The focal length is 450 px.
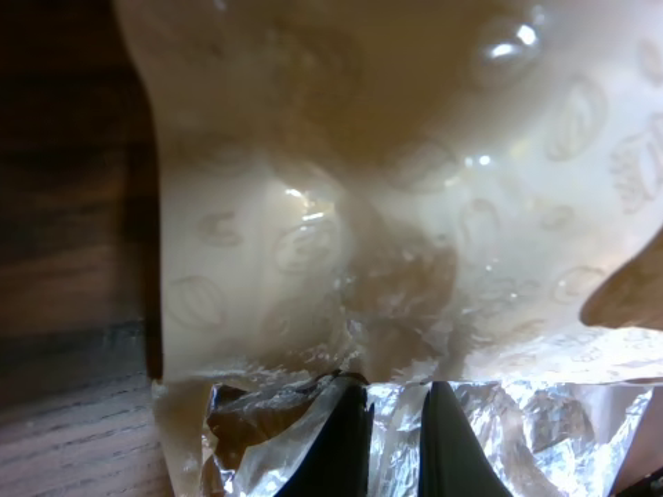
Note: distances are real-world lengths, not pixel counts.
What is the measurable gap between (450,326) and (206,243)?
0.05 metres

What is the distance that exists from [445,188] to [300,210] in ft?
0.08

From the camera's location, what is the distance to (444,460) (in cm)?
6.4

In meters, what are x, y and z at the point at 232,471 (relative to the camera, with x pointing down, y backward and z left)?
(0.047, -0.095, 0.020)

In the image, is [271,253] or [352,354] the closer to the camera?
[271,253]

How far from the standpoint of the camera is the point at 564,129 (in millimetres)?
74

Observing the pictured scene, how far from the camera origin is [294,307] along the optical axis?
0.255 feet

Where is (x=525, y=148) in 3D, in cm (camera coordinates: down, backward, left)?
(-1.7, -7.4, -3.3)

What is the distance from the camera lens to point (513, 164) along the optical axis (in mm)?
75

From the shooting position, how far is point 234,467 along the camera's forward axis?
0.312 ft

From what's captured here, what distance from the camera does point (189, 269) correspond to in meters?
0.07

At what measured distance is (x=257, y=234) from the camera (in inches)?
2.67

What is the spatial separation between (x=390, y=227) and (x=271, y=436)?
0.170ft

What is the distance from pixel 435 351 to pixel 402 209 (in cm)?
3.8

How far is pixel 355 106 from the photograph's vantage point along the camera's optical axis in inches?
2.44

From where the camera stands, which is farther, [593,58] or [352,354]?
[352,354]

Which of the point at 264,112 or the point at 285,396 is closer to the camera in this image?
the point at 264,112

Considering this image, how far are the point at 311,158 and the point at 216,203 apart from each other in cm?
1.5

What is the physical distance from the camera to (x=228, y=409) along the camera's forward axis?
0.09 m

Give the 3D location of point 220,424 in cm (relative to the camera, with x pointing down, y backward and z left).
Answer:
(3.5, -9.1, 2.2)
